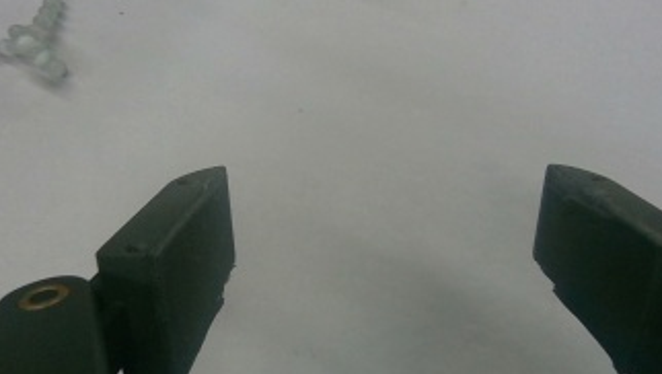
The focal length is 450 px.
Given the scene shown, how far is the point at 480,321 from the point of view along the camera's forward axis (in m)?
0.126

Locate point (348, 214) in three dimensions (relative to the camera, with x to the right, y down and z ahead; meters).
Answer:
(0.006, 0.009, 0.143)

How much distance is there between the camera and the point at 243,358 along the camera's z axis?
125 mm

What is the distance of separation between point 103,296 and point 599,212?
8.4cm

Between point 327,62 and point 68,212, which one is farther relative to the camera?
point 327,62

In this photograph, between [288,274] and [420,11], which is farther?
[420,11]

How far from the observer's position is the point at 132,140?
0.522ft

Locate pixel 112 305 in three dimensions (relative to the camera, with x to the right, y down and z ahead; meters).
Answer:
(-0.033, 0.018, 0.069)

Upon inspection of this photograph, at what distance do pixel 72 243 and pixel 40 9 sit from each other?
0.102m

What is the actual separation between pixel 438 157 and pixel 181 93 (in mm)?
96

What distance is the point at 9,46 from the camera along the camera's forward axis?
0.174 metres

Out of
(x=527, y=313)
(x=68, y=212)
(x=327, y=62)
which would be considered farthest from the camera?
(x=327, y=62)

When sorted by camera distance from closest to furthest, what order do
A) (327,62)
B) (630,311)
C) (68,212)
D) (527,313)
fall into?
(630,311) < (527,313) < (68,212) < (327,62)

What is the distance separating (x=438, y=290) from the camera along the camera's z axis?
13.1 centimetres

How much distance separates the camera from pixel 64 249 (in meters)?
0.142

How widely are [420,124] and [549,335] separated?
80 mm

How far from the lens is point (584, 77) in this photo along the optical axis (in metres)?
0.165

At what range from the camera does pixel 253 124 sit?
0.160m

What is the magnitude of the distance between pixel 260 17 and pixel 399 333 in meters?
0.134

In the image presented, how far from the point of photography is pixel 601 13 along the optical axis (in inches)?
7.07

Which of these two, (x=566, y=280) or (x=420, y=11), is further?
(x=420, y=11)

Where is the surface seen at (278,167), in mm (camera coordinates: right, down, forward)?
(-17, -6, 152)
